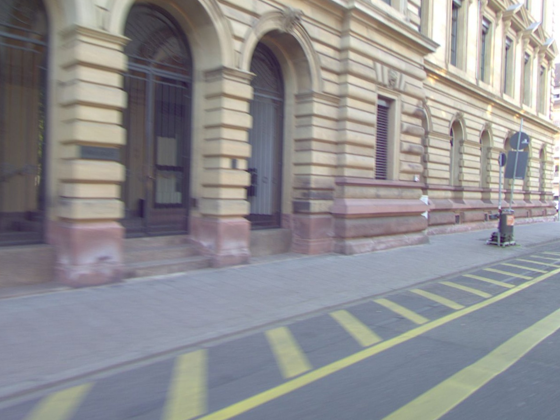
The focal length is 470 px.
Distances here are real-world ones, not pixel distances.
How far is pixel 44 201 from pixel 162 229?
2997 millimetres

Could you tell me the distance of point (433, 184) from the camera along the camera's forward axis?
670 inches

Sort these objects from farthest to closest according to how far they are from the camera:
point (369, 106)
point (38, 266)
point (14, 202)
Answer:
1. point (369, 106)
2. point (14, 202)
3. point (38, 266)

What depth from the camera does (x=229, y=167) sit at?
8646 mm

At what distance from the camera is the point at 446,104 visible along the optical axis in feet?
59.0

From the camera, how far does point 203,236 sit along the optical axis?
8.77m

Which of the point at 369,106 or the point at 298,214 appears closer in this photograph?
the point at 298,214

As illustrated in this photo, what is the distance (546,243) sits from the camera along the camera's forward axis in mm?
16997

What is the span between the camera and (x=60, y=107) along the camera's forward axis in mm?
6628

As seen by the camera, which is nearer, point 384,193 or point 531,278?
point 531,278

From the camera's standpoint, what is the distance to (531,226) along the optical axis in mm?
22773

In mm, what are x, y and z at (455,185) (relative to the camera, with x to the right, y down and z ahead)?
(6618, -903, 18527)

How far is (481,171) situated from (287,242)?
13518mm

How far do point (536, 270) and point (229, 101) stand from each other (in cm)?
725

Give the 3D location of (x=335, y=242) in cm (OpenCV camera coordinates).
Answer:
(129, 74, 1125)

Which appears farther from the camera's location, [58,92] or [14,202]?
[14,202]

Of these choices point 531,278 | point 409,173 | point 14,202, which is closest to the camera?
point 14,202

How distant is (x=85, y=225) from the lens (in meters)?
6.45

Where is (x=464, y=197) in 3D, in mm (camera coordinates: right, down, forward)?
(7362, -511, 19686)

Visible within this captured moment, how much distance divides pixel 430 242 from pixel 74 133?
10.8m

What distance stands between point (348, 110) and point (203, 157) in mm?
4059

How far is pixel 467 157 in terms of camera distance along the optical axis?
65.0 ft

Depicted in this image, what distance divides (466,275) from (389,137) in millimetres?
4870
